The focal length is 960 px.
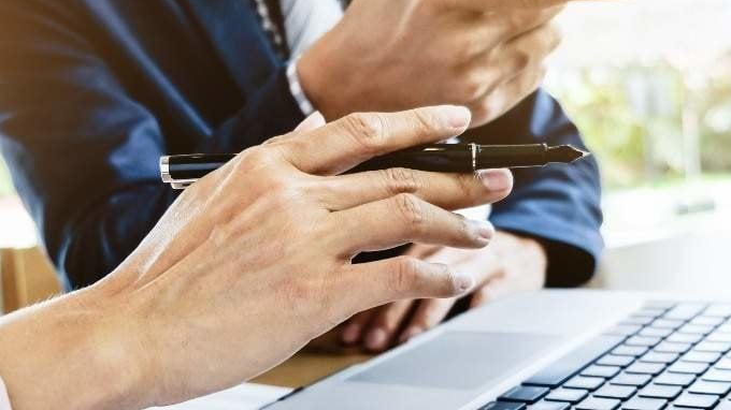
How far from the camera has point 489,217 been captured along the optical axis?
99 centimetres

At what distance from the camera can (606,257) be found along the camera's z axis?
107 centimetres

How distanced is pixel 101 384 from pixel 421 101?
0.43m

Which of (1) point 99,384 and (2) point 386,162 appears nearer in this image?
(1) point 99,384

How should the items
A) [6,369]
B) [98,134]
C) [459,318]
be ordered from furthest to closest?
[98,134] > [459,318] > [6,369]

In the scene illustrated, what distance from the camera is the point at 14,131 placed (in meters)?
0.88

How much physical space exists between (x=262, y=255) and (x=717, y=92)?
3828mm

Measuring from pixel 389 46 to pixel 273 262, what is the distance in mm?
346

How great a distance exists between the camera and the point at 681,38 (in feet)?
10.4

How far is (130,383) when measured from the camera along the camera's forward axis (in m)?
0.38

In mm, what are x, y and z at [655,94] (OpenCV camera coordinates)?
(956, -364, 3214)

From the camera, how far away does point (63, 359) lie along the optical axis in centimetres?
37

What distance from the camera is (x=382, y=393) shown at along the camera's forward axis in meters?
0.52

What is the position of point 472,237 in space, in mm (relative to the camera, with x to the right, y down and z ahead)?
(51, 16, 460)

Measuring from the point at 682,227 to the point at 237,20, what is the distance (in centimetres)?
297

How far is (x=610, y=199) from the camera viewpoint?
1.33 m

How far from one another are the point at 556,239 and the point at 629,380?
18.7 inches

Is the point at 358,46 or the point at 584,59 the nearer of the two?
the point at 358,46

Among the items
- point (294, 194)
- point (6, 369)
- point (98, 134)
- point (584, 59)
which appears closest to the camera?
point (6, 369)

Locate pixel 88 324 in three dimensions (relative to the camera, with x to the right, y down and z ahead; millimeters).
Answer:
(-112, 48, 386)

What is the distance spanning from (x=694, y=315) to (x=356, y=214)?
318 mm

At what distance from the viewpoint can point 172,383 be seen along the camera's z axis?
1.30 feet

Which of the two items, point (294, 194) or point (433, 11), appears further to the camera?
point (433, 11)
